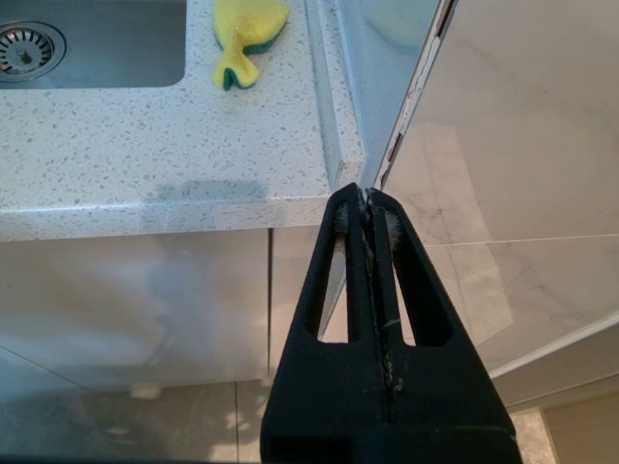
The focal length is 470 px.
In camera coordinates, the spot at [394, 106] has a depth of 8.8 inches.
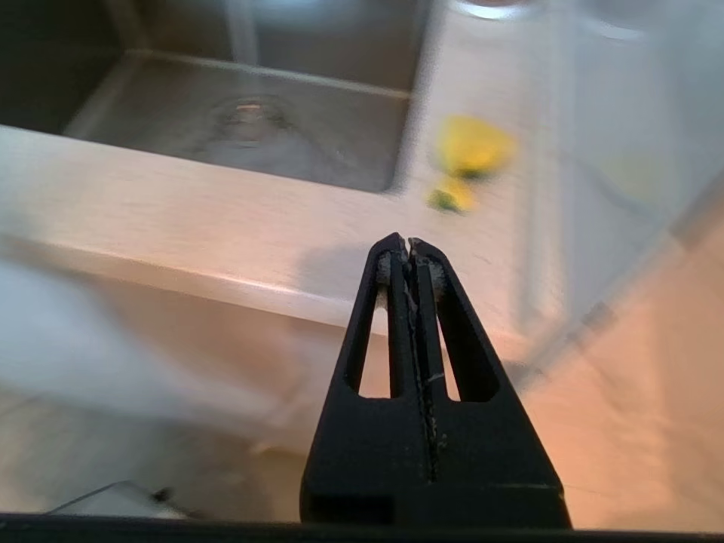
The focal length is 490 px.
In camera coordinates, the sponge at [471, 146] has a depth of 15.4 inches.
